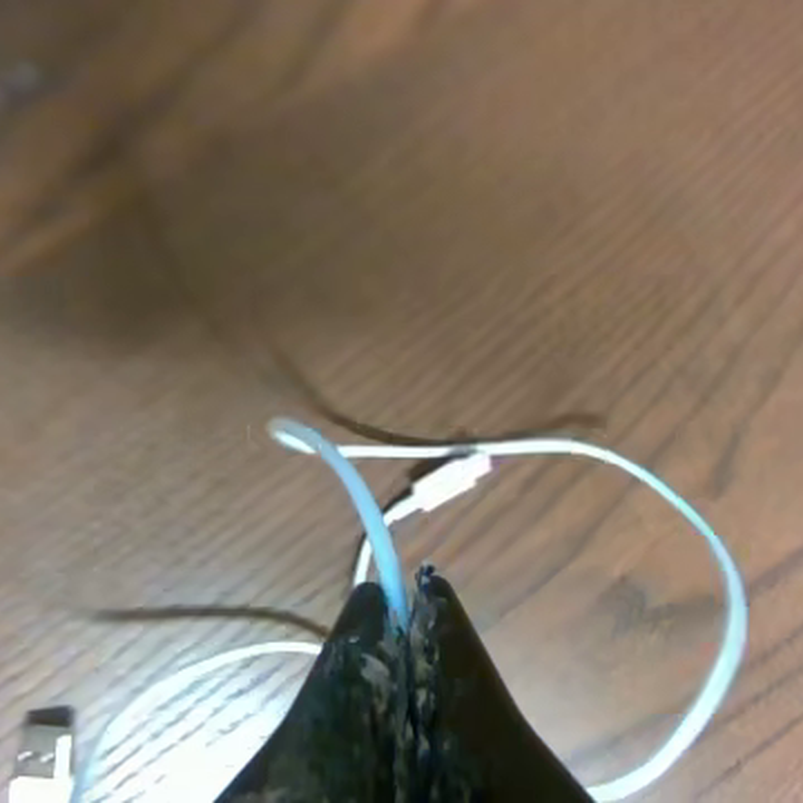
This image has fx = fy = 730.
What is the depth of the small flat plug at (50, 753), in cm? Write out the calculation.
True size ≈ 1.4 cm
Endpoints: (16, 753), (72, 753)
Apparent size = 72 − 16 = 56 px
Depth = focal length × true size / apparent size = 730 × 1.4 / 56 = 18.2 cm
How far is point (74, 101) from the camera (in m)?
0.196
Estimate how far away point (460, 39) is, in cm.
22.2
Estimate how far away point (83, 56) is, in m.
0.197
